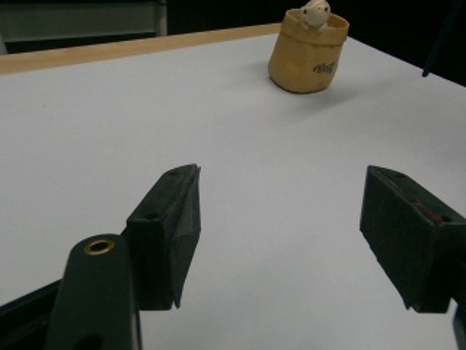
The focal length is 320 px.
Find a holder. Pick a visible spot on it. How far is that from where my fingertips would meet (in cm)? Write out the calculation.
Where the fingertips would meet: pixel (279, 193), depth ≈ 11.2 cm
Holder: pixel (309, 56), depth ≈ 34.9 cm
Forward = object depth - fingertip depth = 34.9 - 11.2 = 23.7 cm
Right of the fingertips ≈ 5.6 cm
Down from the fingertips ≈ -13.8 cm
Distance = √(forward² + right² + down²) = √(23.7² + 5.6² + (-13.8)²) = 28.0 cm
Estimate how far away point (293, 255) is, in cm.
20.3
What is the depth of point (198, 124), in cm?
30.1
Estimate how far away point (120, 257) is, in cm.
6.5
